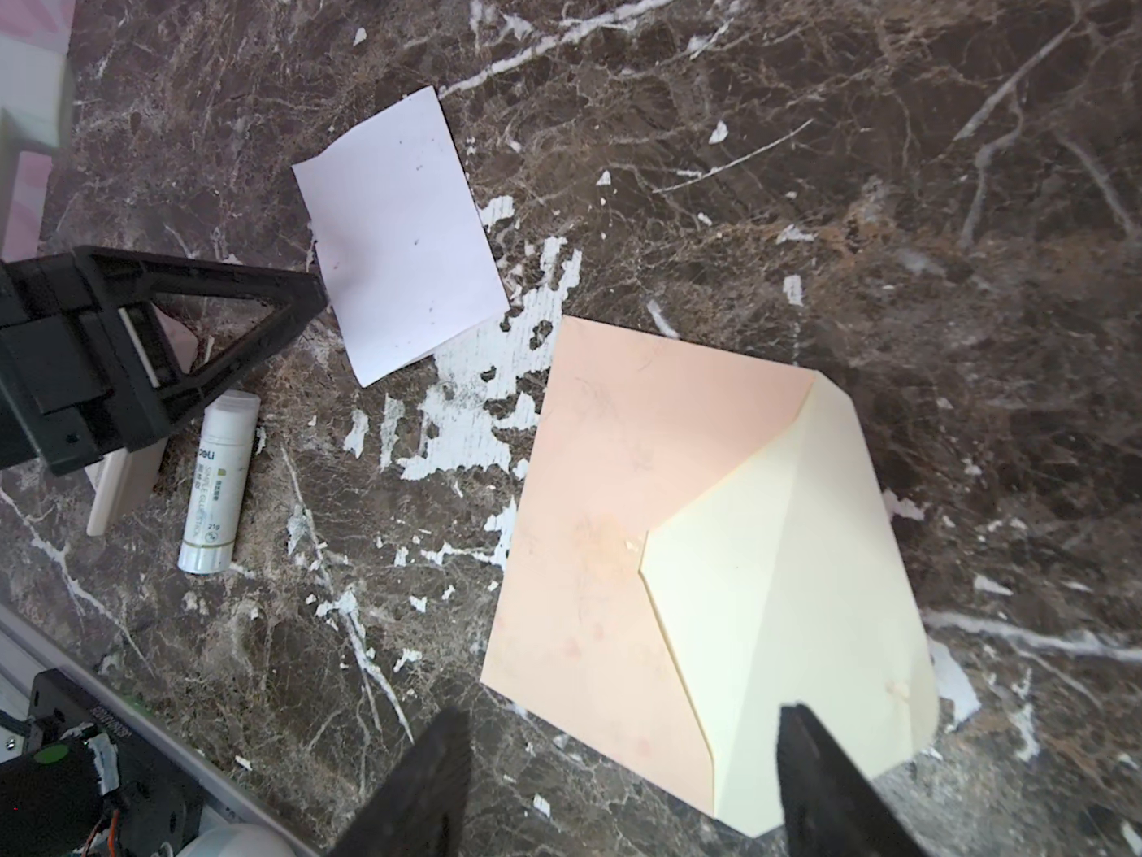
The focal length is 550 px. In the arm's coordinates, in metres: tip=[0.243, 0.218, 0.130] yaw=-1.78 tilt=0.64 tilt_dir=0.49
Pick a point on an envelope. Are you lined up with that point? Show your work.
Envelope: pixel (708, 590)
Going straight down, the gripper lands at: (755, 524)
Error right in the picture ≈ -0.018 m
Error up in the picture ≈ -0.026 m
Picture right, in the arm's axes = (cos(yaw), sin(yaw)) = (cos(-1.78), sin(-1.78)) = (-0.208, -0.978)
Picture up, in the arm's axes = (-sin(yaw), cos(yaw)) = (0.978, -0.208)
Move = error right × picture right + error up × picture up = -0.018 × (-0.208, -0.978) + (-0.026) × (0.978, -0.208) = (-0.022, 0.023) m
Target = tip + move = (0.243, 0.218) + (-0.022, 0.023) = (0.221, 0.241) m
Distance to move = √((-0.022)² + 0.023²) = 0.032 m
Lined up (within 0.02 m)? 0.032 ≥ 0.02, so no
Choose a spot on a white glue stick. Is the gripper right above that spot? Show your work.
White glue stick: pixel (231, 414)
Going straight down, the gripper lands at: (755, 524)
Error right in the picture ≈ -0.293 m
Error up in the picture ≈ 0.032 m
Picture right, in the arm's axes = (cos(yaw), sin(yaw)) = (cos(-1.78), sin(-1.78)) = (-0.208, -0.978)
Picture up, in the arm's axes = (-sin(yaw), cos(yaw)) = (0.978, -0.208)
Move = error right × picture right + error up × picture up = -0.293 × (-0.208, -0.978) + 0.032 × (0.978, -0.208) = (0.092, 0.280) m
Target = tip + move = (0.243, 0.218) + (0.092, 0.280) = (0.335, 0.498) m
Distance to move = √(0.092² + 0.280²) = 0.295 m
Lined up (within 0.02 m)? 0.295 ≥ 0.02, so no
